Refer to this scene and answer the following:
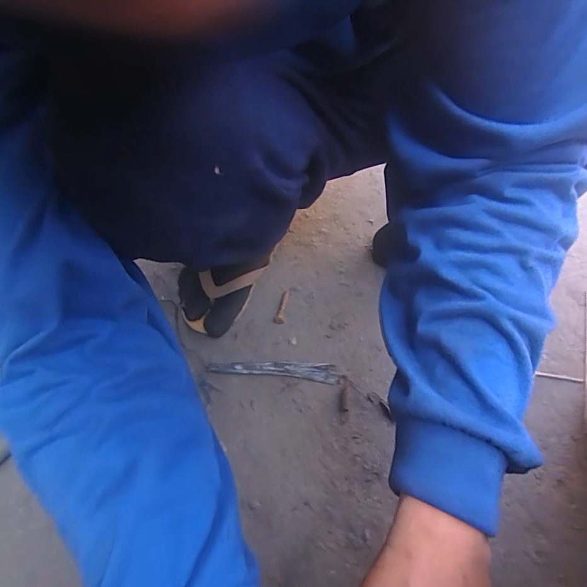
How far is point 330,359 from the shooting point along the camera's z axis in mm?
497

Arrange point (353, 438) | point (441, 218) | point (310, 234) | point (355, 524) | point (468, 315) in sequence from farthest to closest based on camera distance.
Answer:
point (310, 234) → point (353, 438) → point (355, 524) → point (441, 218) → point (468, 315)

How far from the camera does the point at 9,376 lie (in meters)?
0.207

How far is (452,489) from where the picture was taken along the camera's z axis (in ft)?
0.570

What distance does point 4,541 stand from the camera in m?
0.347

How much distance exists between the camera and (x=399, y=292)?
0.267 meters

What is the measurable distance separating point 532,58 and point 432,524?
217mm

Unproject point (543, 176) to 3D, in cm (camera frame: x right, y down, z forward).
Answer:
(13.7, -6.4, 21.2)

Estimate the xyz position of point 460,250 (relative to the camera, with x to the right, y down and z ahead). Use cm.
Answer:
(9.7, -2.5, 22.6)

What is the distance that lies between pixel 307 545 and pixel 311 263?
0.364 m

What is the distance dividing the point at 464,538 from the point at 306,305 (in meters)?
0.391

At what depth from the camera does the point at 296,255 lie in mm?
605

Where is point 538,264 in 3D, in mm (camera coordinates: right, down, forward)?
(133, -16, 212)

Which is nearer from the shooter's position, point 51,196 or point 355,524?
point 51,196

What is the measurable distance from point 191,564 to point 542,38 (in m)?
0.290

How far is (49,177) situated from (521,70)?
23.1 centimetres

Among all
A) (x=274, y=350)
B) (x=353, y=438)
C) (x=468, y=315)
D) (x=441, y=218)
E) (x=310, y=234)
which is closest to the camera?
(x=468, y=315)

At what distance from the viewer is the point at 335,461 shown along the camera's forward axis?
1.385ft

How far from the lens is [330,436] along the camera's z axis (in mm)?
437

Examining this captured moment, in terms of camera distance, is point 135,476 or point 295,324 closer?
point 135,476

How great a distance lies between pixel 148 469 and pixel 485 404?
0.573 feet

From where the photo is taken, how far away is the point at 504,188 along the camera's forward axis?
21.7 cm

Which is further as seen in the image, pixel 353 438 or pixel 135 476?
pixel 353 438
